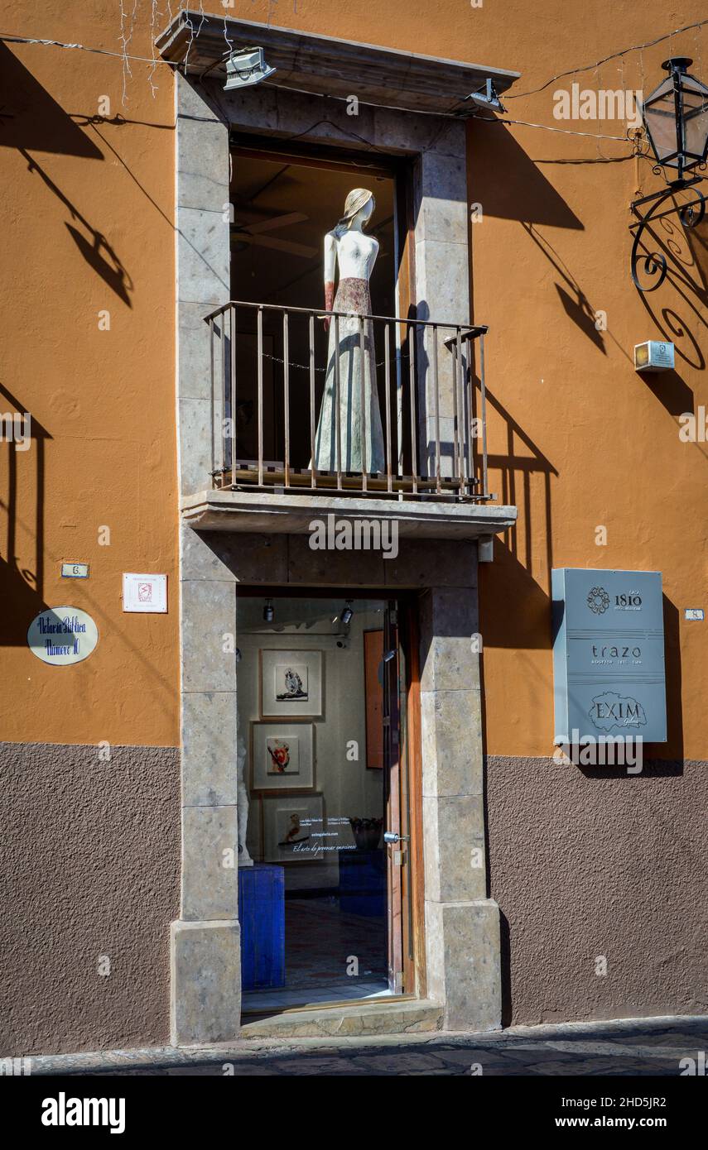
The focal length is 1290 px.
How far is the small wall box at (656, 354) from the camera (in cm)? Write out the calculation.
Opposite edges: (633, 356), (675, 356)
Physical size ≈ 28.5 cm
Size in pixels = 675 - 633 = 42 px
Depth = focal length · physical size / size in pixels = 1290 · 28.5 / 42 = 875.4 cm
